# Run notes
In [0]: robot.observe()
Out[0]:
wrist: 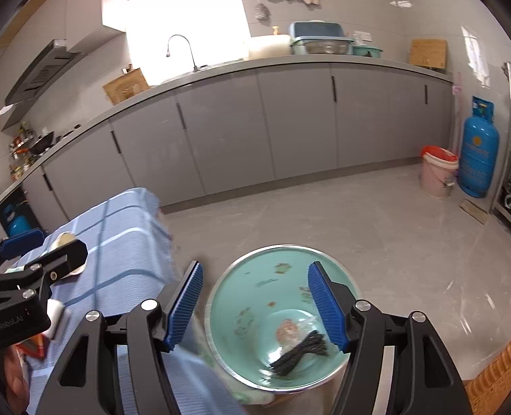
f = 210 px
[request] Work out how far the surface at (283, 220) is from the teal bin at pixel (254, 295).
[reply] About 0.696 meters.
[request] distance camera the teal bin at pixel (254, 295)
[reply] Roughly 0.366 meters.
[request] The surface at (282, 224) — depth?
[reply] The surface at (282, 224) sits about 1.020 meters away.
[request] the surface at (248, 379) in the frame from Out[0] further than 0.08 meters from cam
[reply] Yes.
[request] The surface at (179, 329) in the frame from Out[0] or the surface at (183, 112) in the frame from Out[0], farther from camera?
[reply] The surface at (183, 112) in the frame from Out[0], by depth.
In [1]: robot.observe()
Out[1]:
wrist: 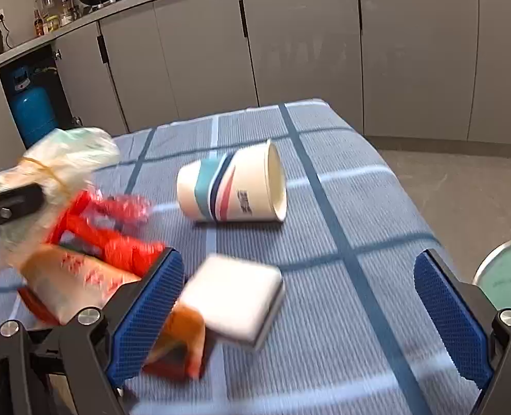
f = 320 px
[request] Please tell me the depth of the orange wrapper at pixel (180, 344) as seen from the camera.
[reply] 0.176 meters.
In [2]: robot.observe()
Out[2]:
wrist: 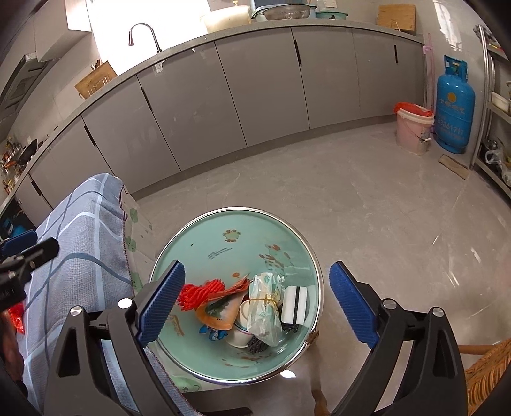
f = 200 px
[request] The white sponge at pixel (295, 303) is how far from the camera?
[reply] Depth: 0.240 meters.
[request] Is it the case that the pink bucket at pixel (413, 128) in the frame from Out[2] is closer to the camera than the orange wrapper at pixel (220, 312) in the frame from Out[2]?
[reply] No.
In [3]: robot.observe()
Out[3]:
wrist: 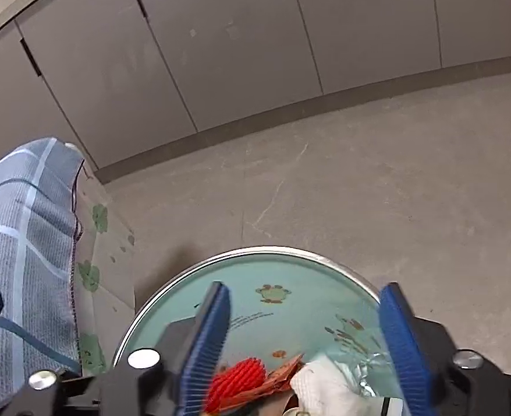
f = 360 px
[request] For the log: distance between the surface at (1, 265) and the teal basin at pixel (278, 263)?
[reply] 0.227 meters or so.
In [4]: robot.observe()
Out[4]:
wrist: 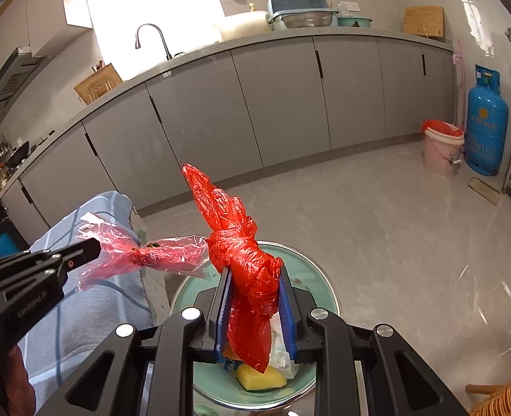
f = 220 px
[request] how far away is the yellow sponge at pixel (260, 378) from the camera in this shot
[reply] Maybe 0.247 meters.
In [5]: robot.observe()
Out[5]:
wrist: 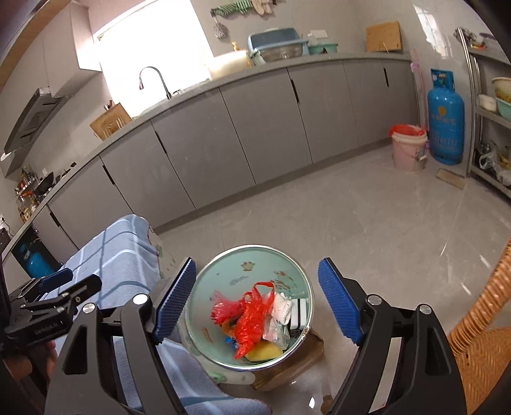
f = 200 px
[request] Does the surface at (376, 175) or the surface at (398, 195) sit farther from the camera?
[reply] The surface at (376, 175).
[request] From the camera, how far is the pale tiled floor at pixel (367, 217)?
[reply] Maybe 0.849 meters.
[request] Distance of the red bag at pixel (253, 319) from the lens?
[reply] The red bag at pixel (253, 319) sits about 0.315 meters away.
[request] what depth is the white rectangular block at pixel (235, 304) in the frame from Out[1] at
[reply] Depth: 0.190 meters.
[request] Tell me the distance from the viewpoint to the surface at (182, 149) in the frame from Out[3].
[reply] Around 1.227 meters.
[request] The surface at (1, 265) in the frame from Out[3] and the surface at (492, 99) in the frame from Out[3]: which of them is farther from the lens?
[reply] Probably the surface at (492, 99) in the frame from Out[3].
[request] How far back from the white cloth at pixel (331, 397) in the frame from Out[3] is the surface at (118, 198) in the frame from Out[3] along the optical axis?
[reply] Close to 0.977 meters.
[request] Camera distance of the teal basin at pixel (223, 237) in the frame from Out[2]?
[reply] Depth: 0.305 meters.
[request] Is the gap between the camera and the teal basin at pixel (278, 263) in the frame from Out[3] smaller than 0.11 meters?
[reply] No.
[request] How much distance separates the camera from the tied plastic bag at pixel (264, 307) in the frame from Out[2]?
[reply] Maybe 0.267 meters.
